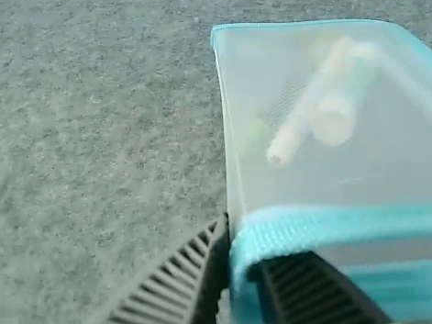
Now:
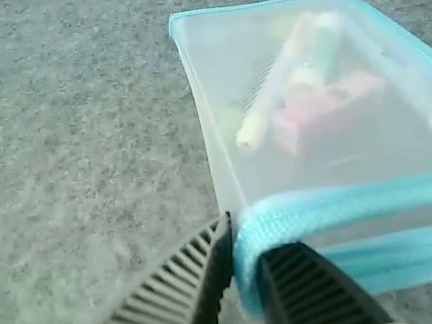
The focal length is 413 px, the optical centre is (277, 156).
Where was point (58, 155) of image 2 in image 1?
[150, 136]
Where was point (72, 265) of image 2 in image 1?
[155, 244]
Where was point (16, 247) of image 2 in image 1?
[103, 217]
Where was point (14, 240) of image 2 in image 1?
[102, 209]
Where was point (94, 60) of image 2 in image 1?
[190, 49]
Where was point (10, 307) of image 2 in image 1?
[92, 273]
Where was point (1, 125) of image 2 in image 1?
[99, 98]
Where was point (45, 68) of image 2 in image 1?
[144, 50]
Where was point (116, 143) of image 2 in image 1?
[205, 133]
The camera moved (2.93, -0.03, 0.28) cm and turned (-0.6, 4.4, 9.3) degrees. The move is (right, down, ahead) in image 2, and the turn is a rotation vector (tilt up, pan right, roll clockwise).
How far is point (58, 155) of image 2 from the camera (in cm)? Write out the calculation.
In image 1: (150, 136)
Lens distortion: small
Without the rotation = (150, 136) rotated by (0.6, -4.4, -9.3) degrees = (112, 155)
Parallax in x = 112 - 58 = 54 px
Pixels from centre = 112 - 277 = -165 px
Depth = (focal length × move right - pixels from centre × move ahead) / parallax = (413 × 2.93 - (-165) × 0.28) / 54 = (1210.09 - (-46.2)) / 54 = 1256.29 / 54 = 23.3 cm
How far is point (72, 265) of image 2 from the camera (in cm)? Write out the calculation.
In image 1: (155, 244)
Lens distortion: small
Without the rotation = (155, 244) rotated by (0.6, -4.4, -9.3) degrees = (136, 263)
Parallax in x = 136 - 72 = 64 px
Pixels from centre = 136 - 277 = -141 px
Depth = (focal length × move right - pixels from centre × move ahead) / parallax = (413 × 2.93 - (-141) × 0.28) / 64 = (1210.09 - (-39.48)) / 64 = 1249.57 / 64 = 19.5 cm
